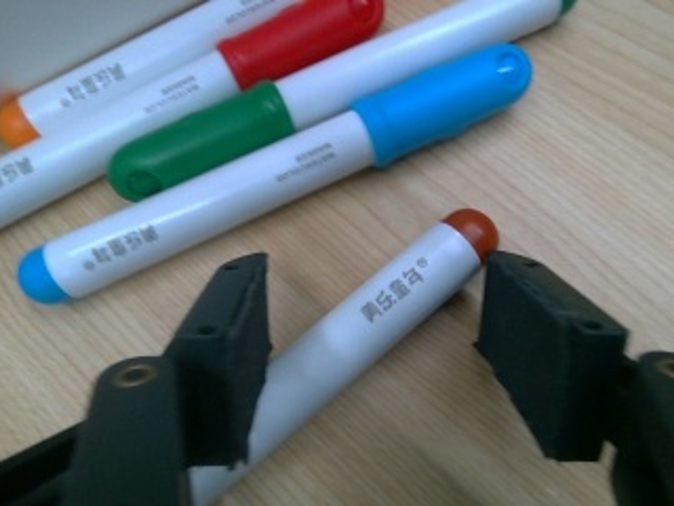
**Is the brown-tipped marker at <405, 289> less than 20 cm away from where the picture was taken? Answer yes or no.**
yes

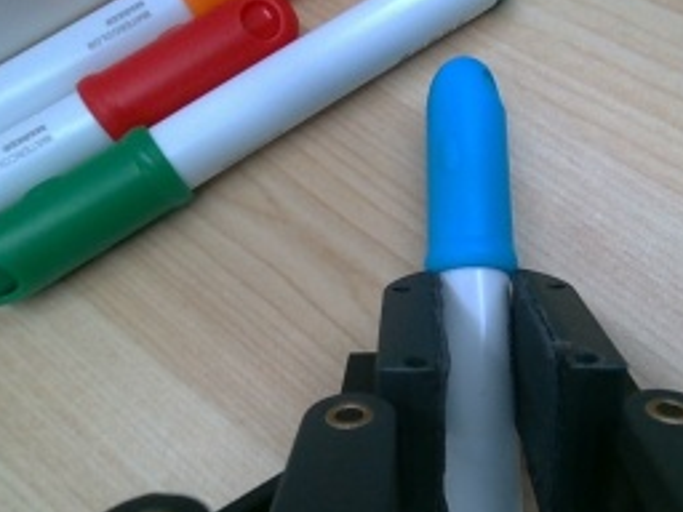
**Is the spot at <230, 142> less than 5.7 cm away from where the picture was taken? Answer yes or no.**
no

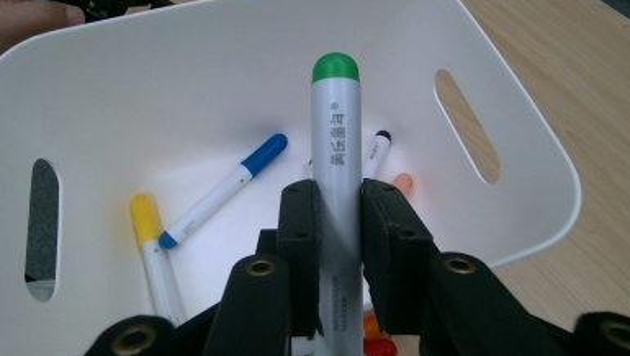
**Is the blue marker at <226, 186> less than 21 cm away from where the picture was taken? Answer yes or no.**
no

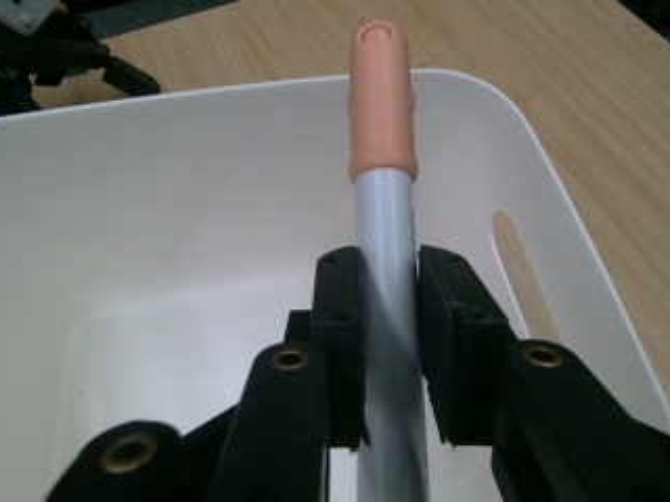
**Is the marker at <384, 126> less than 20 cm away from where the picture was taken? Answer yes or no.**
yes

